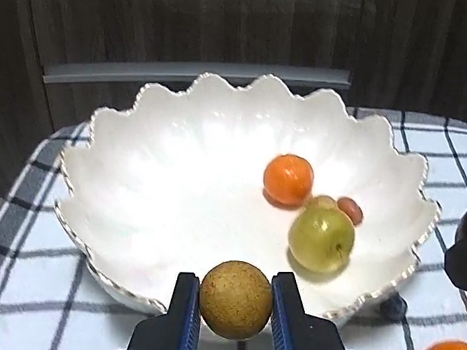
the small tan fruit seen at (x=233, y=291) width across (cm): 2.0
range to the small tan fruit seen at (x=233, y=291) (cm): 10.6
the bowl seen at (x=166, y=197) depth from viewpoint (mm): 357
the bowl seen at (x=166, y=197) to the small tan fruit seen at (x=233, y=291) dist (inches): 10.1
